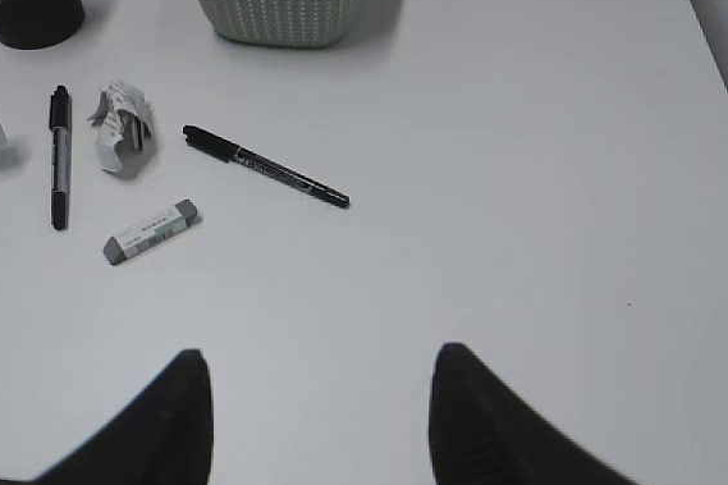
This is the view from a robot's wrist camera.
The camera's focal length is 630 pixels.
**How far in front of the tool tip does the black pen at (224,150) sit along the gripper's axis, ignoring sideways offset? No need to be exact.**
About 35 centimeters, forward only.

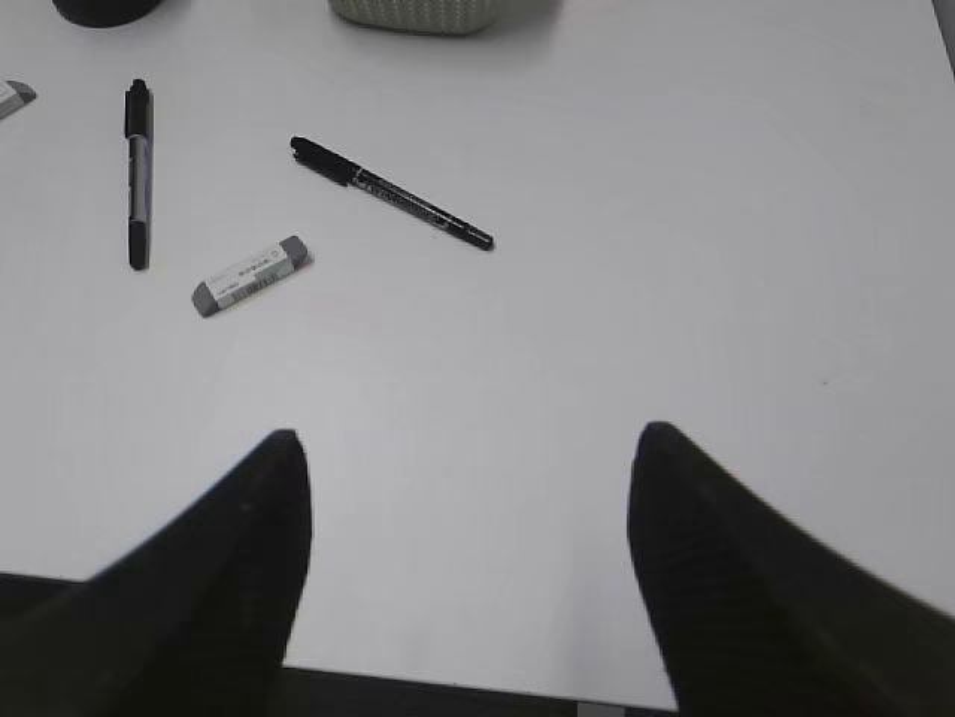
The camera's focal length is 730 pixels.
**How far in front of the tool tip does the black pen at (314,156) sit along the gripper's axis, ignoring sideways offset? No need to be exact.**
About 34 centimeters, forward only.

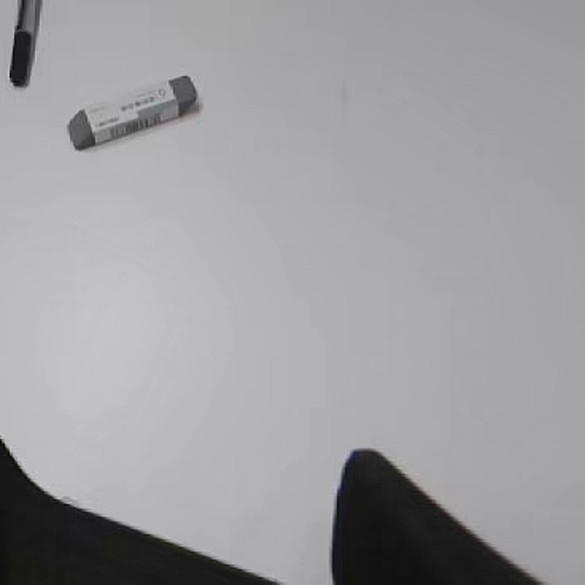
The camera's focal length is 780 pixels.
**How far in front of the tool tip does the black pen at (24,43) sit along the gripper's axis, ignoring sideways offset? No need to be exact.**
About 33 centimeters, forward only.

